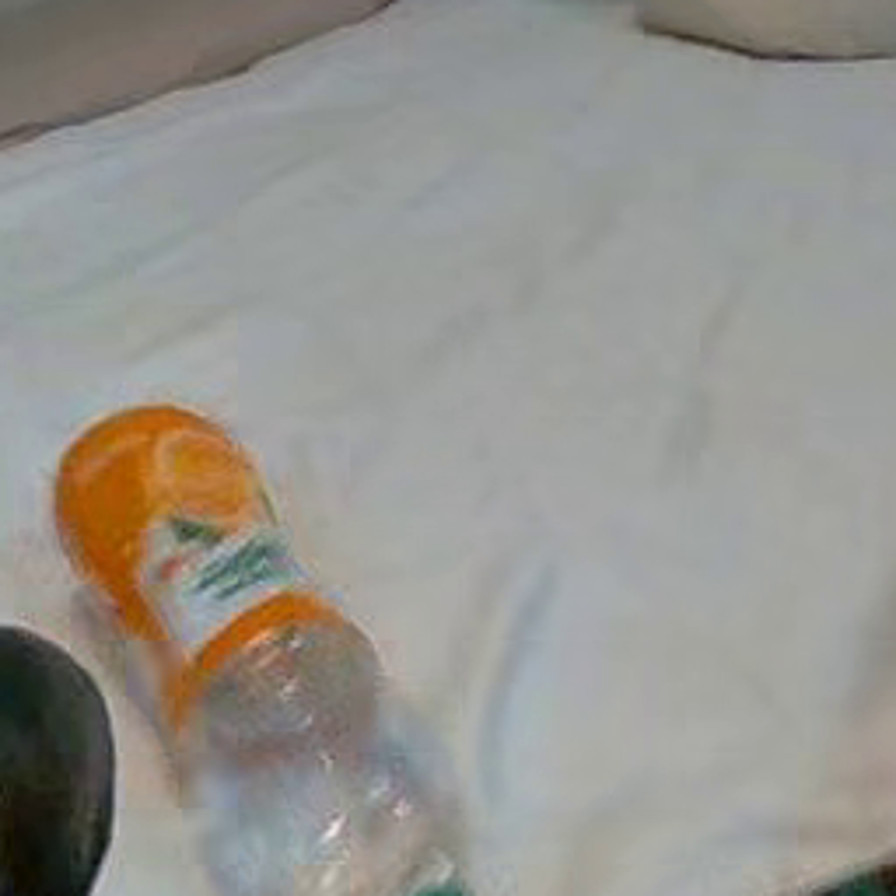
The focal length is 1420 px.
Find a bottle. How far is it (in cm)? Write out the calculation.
Location: (267, 722)
Edge pixels: (179, 782), (387, 681)
Size in the image = √((387 − 179)² + (782 − 681)²) = 231 px
Real size ≈ 5.7 cm
Depth = focal length × real size / size in the image = 1420 × 5.7 / 231 = 35.0 cm
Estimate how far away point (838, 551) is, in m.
0.456
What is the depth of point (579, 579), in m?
0.446
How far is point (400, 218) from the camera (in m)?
0.725
